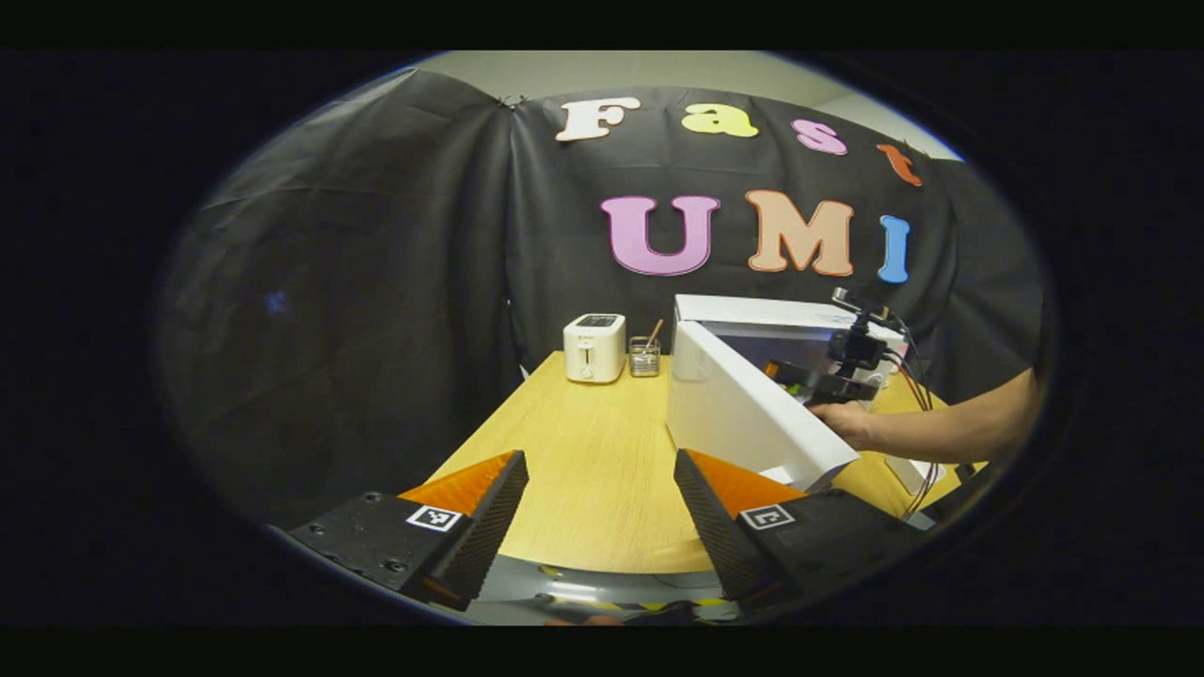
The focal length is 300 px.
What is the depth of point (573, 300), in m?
0.90
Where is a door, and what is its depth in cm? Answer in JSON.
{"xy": [743, 414], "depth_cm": 25.2}
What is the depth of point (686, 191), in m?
0.70
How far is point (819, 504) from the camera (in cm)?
6.7
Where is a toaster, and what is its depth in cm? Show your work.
Position in the image: (594, 346)
Opposite edges: (563, 348), (625, 348)
Size in the image = 625 − 563 = 62 px
True size ≈ 14.3 cm
Depth = focal length × true size / size in the image = 300 × 14.3 / 62 = 69.2 cm
